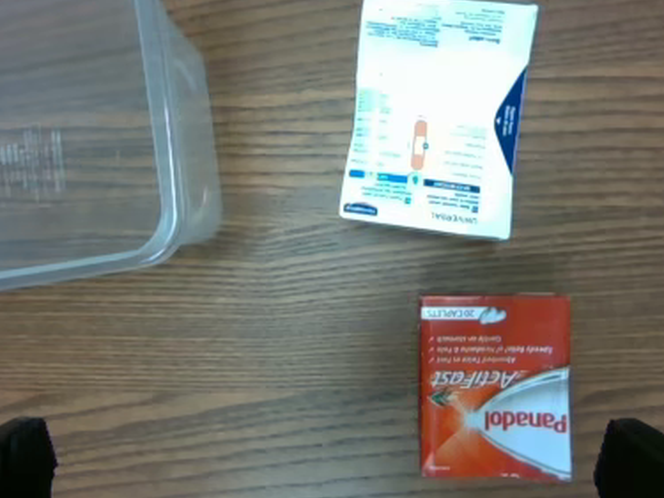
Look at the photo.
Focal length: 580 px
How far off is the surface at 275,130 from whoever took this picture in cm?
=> 31.4cm.
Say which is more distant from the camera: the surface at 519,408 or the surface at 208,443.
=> The surface at 208,443.
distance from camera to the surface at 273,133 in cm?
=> 31.4cm.
